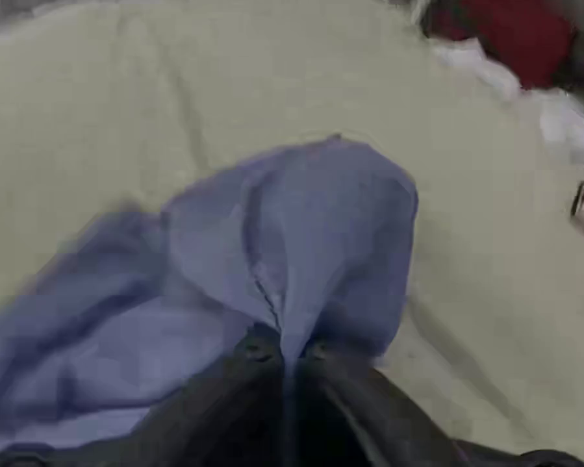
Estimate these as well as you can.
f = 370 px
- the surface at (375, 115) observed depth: 40.3 centimetres
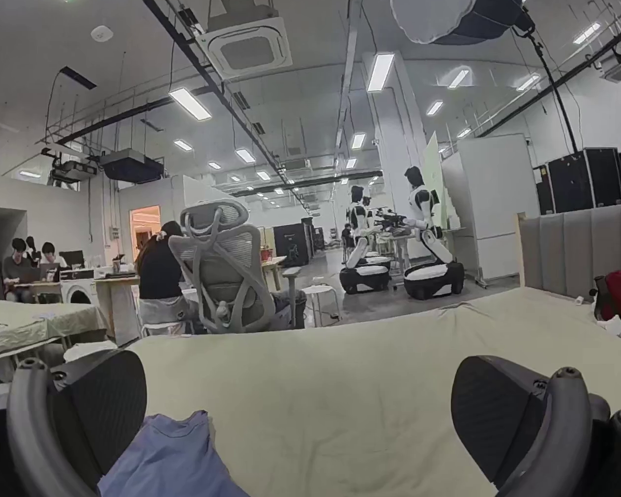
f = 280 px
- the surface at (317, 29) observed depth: 444.0 centimetres
